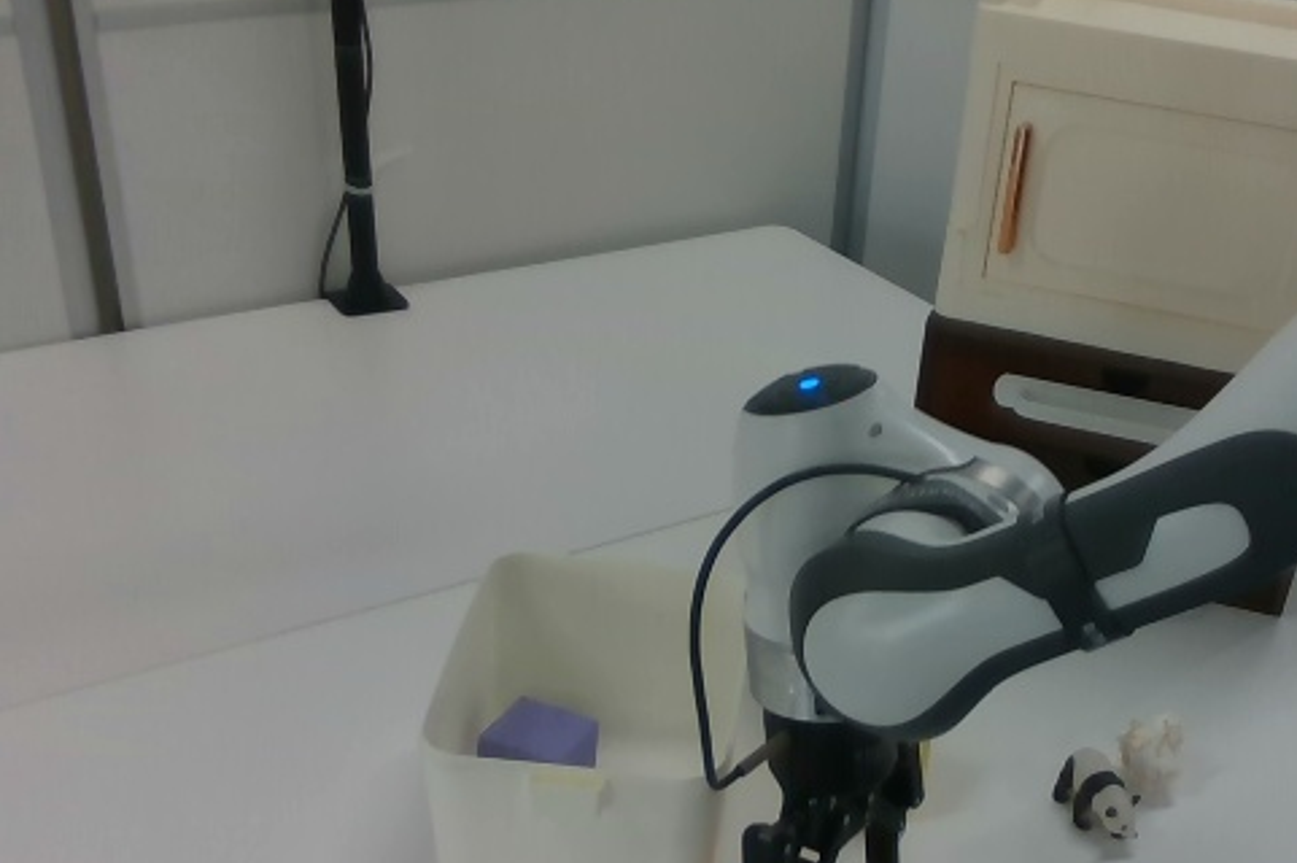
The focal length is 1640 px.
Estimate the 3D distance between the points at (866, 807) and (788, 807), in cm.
6.1
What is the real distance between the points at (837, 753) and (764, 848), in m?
0.067
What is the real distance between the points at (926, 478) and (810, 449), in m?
0.058
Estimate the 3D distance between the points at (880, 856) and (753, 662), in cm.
20.0
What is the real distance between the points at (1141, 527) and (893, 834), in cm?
39.4
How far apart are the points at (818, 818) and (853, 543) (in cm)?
23.6
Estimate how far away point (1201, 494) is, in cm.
64.5
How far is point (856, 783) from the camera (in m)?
0.905
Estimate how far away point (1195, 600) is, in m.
0.665
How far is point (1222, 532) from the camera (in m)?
0.647
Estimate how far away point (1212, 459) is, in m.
0.642
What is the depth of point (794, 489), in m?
0.806
